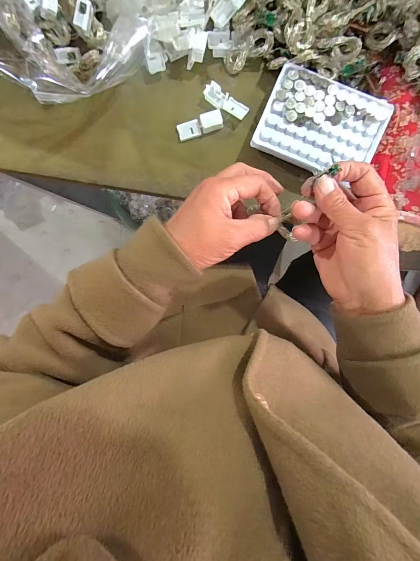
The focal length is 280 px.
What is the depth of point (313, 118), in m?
0.299
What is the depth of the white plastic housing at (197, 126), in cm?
32.9
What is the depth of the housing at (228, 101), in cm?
32.5
